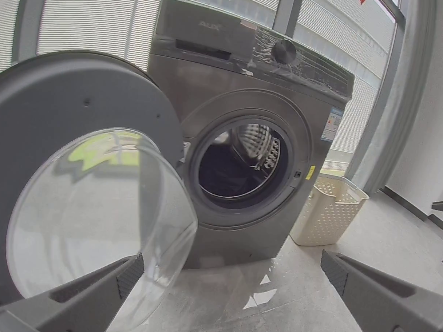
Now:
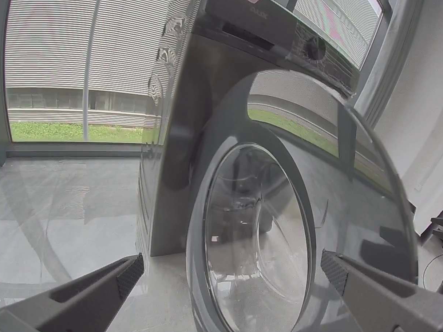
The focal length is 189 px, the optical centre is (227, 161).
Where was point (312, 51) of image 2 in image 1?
[280, 55]
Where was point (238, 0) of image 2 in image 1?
[188, 17]
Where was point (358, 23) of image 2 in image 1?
[376, 36]
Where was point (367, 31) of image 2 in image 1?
[386, 43]
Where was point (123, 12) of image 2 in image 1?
[136, 46]
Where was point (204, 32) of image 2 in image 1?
[162, 52]
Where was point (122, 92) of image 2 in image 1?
hidden
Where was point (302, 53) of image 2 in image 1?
[267, 58]
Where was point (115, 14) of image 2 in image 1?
[129, 48]
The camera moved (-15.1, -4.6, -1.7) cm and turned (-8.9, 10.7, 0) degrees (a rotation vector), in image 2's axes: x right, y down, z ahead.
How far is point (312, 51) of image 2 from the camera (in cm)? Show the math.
Match in image 1: (280, 55)
Lens distortion: too large to triangulate
Estimated depth ~ 38.4 cm
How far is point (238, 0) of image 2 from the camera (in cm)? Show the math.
Match in image 1: (188, 17)
Lens distortion: too large to triangulate
Estimated depth ~ 27.0 cm
